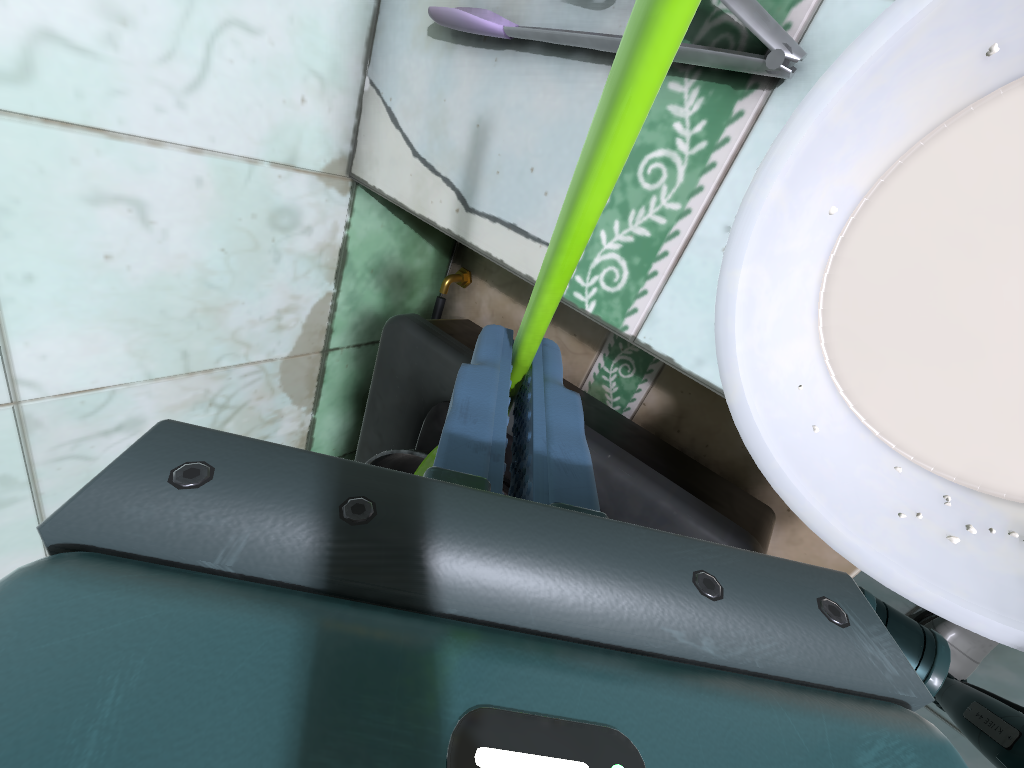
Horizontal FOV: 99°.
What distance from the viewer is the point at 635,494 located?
0.361 metres

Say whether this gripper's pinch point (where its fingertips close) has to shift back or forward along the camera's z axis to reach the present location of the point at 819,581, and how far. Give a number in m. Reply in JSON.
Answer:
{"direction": "back", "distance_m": 0.082}

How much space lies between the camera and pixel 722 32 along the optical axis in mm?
237

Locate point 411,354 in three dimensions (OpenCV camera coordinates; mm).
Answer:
(-108, -32, 474)

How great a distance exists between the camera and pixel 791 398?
0.640 ft

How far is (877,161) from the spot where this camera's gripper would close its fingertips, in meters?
0.167

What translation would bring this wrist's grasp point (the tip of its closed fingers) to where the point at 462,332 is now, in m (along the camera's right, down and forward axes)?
(-0.060, -0.052, 0.370)

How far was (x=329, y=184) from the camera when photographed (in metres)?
0.414

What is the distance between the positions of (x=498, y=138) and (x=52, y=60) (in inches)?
10.25

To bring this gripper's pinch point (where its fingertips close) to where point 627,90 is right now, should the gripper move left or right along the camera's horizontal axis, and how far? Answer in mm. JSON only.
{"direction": "right", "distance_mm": 18}

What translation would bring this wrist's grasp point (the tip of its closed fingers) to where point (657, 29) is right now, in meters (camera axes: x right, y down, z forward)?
(0.021, -0.043, -0.087)

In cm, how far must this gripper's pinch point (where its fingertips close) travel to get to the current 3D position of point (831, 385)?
15.9

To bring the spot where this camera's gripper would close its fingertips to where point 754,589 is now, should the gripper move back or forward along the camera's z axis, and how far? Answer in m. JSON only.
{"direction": "back", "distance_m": 0.087}

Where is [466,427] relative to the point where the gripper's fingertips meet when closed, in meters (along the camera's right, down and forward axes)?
(-0.011, 0.019, -0.055)

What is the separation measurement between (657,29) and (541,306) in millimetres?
58

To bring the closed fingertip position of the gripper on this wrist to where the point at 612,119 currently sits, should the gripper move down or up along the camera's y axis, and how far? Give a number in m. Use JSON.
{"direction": "up", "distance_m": 0.036}

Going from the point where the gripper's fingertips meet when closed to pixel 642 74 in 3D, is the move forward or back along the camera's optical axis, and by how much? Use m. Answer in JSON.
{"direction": "back", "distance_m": 0.083}

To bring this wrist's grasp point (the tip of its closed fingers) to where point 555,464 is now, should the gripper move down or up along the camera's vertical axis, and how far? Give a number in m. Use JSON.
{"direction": "down", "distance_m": 0.027}

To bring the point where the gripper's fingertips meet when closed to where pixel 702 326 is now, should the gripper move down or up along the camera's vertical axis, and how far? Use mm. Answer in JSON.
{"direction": "up", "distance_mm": 26}
